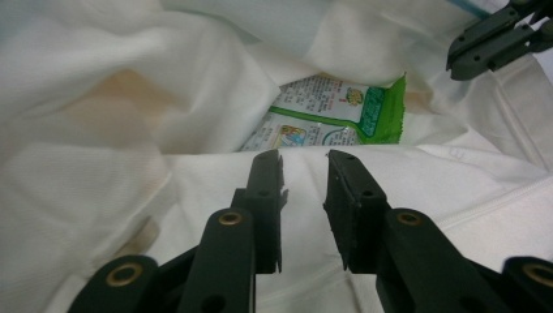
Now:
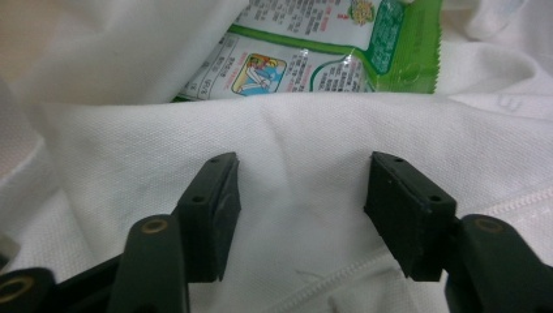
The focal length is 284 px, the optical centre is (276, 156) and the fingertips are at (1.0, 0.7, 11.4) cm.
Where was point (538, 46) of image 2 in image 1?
[482, 121]
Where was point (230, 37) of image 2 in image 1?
[269, 114]
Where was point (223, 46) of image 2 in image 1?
[265, 120]
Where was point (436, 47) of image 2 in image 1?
[401, 118]
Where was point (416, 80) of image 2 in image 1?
[389, 139]
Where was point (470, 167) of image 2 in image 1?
[422, 192]
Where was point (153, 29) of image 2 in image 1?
[222, 111]
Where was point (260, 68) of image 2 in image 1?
[289, 135]
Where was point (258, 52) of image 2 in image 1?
[287, 124]
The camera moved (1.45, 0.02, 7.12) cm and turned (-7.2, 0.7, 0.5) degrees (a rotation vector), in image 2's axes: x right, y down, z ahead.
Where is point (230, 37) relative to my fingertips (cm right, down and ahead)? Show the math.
Match in image 1: (269, 114)
Lens distortion: small
Without the rotation = (269, 114) rotated by (7.2, -0.7, -0.5) degrees = (265, 77)
Shift in y = 77 - 37 = 40 px
Pixels from centre = 77 - 156 = -79 px
Depth = (focal length * move down - pixels from centre * move ahead) / shift = (284 * 0.02 - (-79) * 7.12) / 40 = (5.68 - (-562.48)) / 40 = 568.16 / 40 = 14.2 cm
Right of the camera = (x - centre x) * depth / focal length = (230 - 276) * 14.2 / 284 = -2.3 cm
Down from the camera = (y - centre y) * depth / focal length = (37 - 156) * 14.2 / 284 = -6.0 cm
From the fingertips = (right, down, depth) - fingertips = (-2.3, -6.0, 14.2) - (1.0, 0.7, 11.4) = (-3.3, -6.7, 2.8) cm
Would closing now pinch that exact spot? no
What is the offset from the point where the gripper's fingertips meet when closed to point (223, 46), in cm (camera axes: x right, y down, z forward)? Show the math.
Match in image 1: (265, 120)
Lens distortion: small
Without the rotation = (265, 120) rotated by (7.2, -0.7, -0.5) degrees = (261, 83)
Shift in x = 261 - 223 = 38 px
Pixels from centre = 261 - 276 = -15 px
Depth = (focal length * move right - pixels from centre * move ahead) / shift = (284 * 1.45 - (-15) * 7.12) / 38 = (411.8 - (-106.8)) / 38 = 518.6 / 38 = 13.6 cm
Right of the camera = (x - centre x) * depth / focal length = (223 - 276) * 13.6 / 284 = -2.5 cm
Down from the camera = (y - centre y) * depth / focal length = (46 - 156) * 13.6 / 284 = -5.3 cm
From the fingertips = (right, down, depth) - fingertips = (-2.5, -5.3, 13.6) - (1.0, 0.7, 11.4) = (-3.5, -6.0, 2.2) cm
Would closing now pinch that exact spot? no
